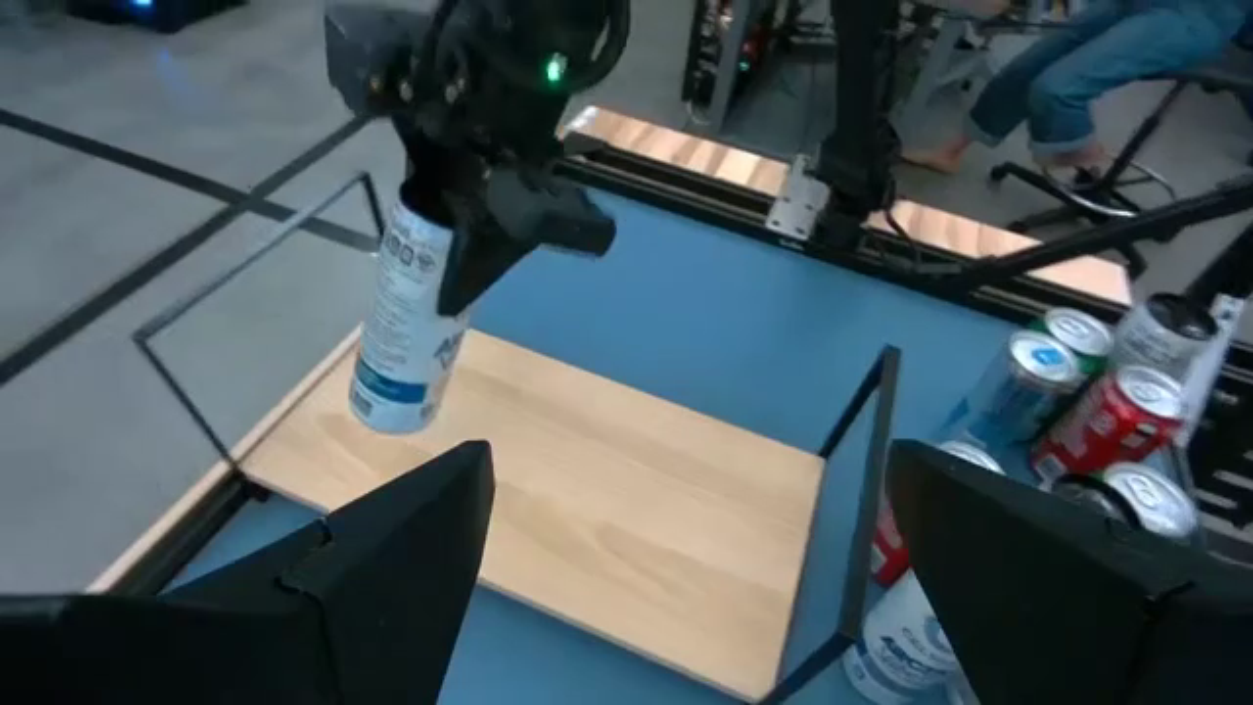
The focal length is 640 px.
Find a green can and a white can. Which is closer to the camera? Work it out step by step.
Green can: at (1067, 324), depth ≈ 55.3 cm
White can: at (412, 339), depth ≈ 37.7 cm
Depths: 37.7 < 55.3
Closer: white can
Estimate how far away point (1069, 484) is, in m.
0.399
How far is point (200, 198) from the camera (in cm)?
187.7
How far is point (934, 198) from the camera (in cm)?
239.5
